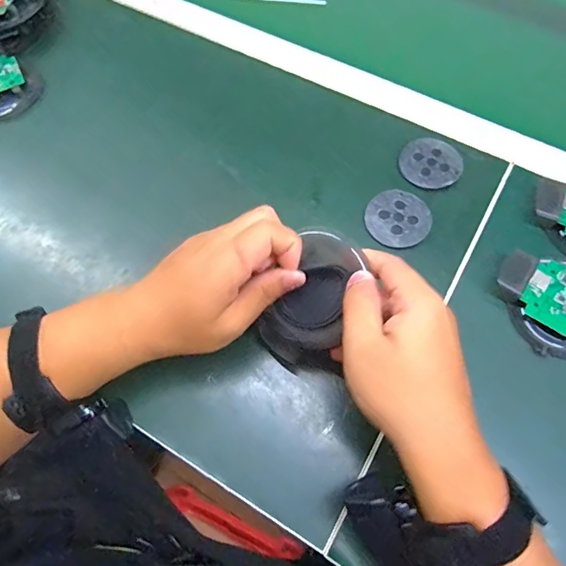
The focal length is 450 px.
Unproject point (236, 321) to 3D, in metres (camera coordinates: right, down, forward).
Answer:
(-0.034, 0.028, 0.319)

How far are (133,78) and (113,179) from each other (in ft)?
0.41

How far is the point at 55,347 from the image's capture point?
1.023 ft

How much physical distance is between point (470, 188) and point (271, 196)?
19.8 centimetres

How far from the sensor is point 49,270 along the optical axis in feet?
1.39

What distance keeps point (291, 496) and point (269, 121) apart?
0.37m

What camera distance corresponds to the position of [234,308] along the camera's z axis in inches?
12.48

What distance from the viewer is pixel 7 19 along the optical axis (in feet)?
1.68

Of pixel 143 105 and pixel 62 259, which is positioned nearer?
pixel 62 259

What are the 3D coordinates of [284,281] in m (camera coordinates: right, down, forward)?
(0.001, -0.001, 0.317)

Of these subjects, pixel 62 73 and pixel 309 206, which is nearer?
pixel 309 206

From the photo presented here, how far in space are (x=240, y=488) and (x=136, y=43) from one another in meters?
0.49

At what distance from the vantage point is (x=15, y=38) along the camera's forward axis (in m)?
0.52

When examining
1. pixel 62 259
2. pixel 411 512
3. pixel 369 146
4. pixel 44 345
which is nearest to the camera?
pixel 411 512

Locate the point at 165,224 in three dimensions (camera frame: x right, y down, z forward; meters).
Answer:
(-0.116, -0.058, 0.438)

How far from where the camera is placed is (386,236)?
0.42m

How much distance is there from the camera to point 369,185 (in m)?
0.45

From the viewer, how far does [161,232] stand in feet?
1.43

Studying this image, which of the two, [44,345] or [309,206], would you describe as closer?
[44,345]

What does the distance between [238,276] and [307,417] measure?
0.468ft

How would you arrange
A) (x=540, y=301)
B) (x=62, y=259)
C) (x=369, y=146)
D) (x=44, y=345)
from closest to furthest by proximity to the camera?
(x=44, y=345) < (x=540, y=301) < (x=62, y=259) < (x=369, y=146)

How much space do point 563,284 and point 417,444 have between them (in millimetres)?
228

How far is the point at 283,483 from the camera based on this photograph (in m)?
0.35
